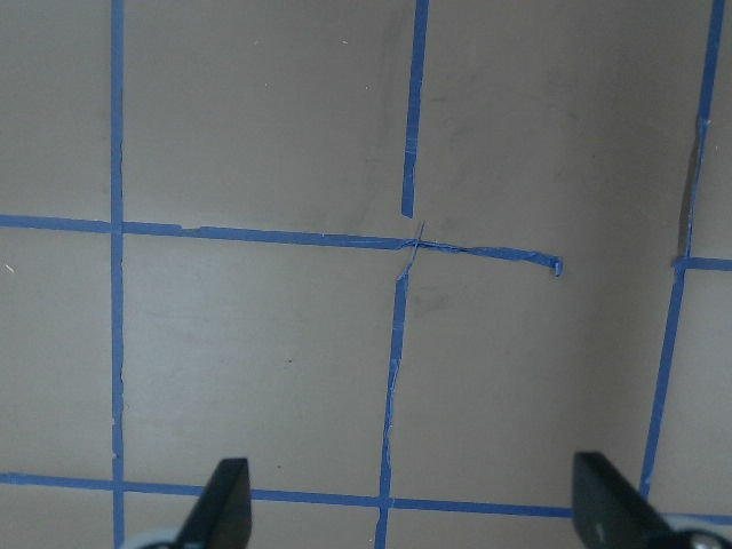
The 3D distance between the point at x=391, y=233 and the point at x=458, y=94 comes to 12.5 cm.
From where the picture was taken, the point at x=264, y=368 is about 46.7 cm away.
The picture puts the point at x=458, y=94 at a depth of 43.0 cm.
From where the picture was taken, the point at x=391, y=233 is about 44.8 cm away.
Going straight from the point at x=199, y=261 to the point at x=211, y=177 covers 7.1 cm.
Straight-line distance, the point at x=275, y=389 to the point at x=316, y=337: 6.0 cm.
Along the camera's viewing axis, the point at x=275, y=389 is 47.0 cm out.
